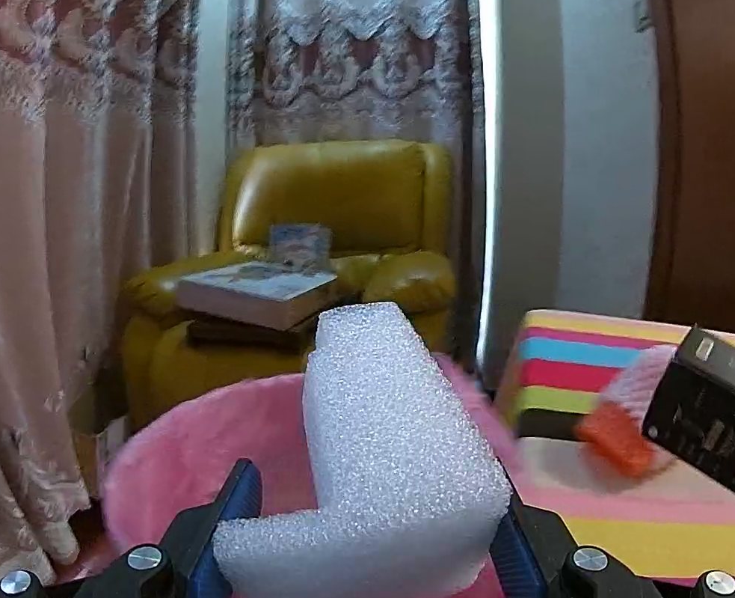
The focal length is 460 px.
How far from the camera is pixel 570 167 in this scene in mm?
1443

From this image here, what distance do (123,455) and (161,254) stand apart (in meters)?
1.36

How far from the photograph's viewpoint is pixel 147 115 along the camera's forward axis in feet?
4.08

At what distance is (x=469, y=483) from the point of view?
0.09 m

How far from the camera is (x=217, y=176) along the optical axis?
1.74 metres

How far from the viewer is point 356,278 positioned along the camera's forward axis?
141.0cm

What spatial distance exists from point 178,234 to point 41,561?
3.612 feet

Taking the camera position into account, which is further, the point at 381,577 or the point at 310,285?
the point at 310,285

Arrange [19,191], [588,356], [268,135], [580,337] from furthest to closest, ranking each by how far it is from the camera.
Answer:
1. [268,135]
2. [19,191]
3. [580,337]
4. [588,356]

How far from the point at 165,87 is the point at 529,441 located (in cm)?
151.8

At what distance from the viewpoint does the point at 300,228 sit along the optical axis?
1.41 m

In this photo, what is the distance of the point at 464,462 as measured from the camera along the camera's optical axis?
0.301ft

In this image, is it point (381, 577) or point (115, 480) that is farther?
point (115, 480)

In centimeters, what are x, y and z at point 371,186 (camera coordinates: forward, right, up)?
(155.1, 1.5, 38.5)

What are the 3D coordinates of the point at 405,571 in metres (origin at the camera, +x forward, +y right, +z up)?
(0.084, 0.008, -0.056)

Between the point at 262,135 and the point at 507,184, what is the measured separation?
1043mm

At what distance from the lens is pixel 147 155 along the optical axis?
4.210 feet

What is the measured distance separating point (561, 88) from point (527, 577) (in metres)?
1.72

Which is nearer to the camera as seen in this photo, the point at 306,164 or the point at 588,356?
the point at 588,356

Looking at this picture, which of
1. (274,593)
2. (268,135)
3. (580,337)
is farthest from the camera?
(268,135)

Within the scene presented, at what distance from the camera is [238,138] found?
1.83 meters

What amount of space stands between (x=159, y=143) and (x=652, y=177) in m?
1.40

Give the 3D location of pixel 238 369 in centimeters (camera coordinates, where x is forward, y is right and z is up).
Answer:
(101.3, -29.4, -15.6)
